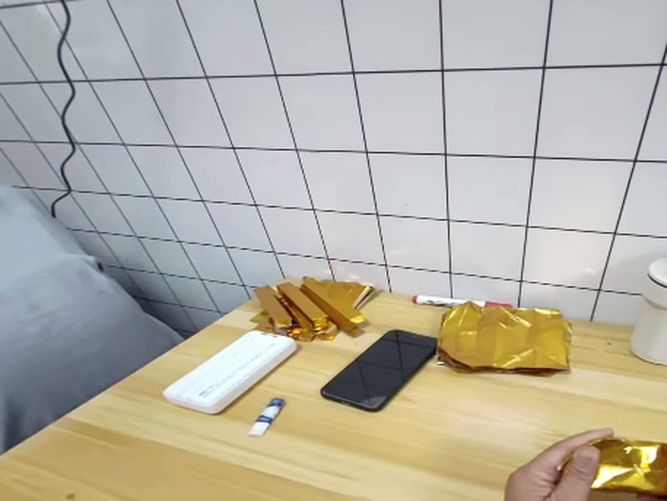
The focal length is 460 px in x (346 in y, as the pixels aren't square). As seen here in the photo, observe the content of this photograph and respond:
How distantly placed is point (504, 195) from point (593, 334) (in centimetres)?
25.3

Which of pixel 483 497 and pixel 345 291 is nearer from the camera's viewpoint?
pixel 483 497

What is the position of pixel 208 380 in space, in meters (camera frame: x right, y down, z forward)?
(-0.134, 0.184, 0.508)

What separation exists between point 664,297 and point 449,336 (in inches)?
9.72

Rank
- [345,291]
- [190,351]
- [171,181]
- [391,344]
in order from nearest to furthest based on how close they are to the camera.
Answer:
[391,344] → [190,351] → [345,291] → [171,181]

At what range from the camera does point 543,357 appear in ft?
1.533

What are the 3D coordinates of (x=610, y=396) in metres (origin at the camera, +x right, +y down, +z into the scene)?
(0.283, 0.193, 0.405)

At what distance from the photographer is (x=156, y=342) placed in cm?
76.1

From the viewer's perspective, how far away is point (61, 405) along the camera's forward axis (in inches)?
26.46

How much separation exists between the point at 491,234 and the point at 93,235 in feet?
2.669

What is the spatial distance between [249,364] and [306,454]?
6.34 inches

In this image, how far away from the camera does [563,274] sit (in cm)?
53.5

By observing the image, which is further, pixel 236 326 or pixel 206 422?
pixel 236 326

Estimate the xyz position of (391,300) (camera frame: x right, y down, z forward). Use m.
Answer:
(0.083, 0.095, 0.674)

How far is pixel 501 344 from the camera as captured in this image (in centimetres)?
50.4

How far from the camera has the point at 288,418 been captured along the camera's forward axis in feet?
1.518

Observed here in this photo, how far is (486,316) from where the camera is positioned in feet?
1.878

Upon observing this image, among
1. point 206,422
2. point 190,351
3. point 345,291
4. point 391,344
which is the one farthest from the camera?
point 345,291

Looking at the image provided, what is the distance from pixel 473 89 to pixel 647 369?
1.421 ft

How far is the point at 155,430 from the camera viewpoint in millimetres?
482

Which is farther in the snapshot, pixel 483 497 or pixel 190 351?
pixel 190 351

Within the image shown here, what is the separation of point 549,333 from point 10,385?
0.667m

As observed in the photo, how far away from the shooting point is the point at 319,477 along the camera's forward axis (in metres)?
0.375
